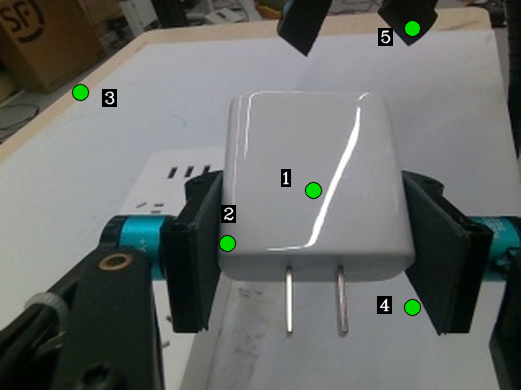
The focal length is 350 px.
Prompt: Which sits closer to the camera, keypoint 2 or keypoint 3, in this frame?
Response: keypoint 2

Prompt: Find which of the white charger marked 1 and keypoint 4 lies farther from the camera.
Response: keypoint 4

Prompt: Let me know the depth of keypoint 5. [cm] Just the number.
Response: 14.8

